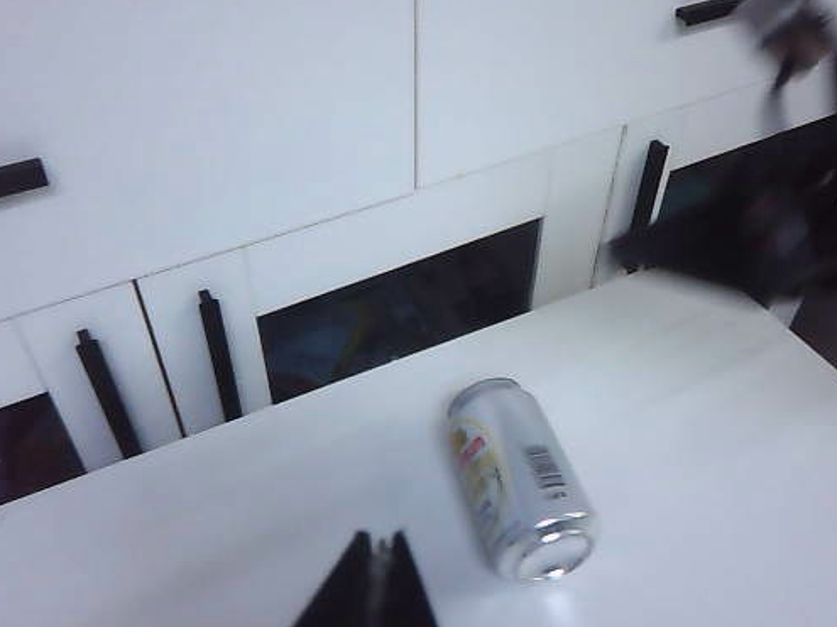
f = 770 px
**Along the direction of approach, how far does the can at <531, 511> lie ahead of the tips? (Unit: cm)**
24.2 centimetres

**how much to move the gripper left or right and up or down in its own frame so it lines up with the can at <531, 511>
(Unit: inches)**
right: 2.0 inches, then down: 10.1 inches

